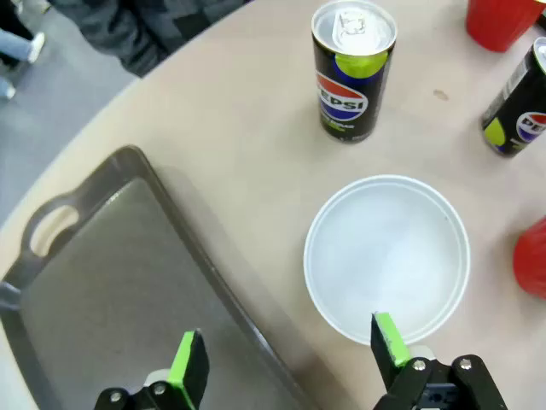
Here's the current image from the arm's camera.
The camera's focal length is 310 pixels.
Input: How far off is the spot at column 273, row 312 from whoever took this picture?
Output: 23.0 centimetres
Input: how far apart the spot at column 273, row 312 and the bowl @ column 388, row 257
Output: 10.1 centimetres
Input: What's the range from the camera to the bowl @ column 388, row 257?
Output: 23.4 centimetres
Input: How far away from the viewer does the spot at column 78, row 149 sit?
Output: 27.2 centimetres
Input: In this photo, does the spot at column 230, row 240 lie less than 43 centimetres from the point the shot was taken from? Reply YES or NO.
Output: YES
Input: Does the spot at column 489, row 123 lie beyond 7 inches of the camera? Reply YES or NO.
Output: YES
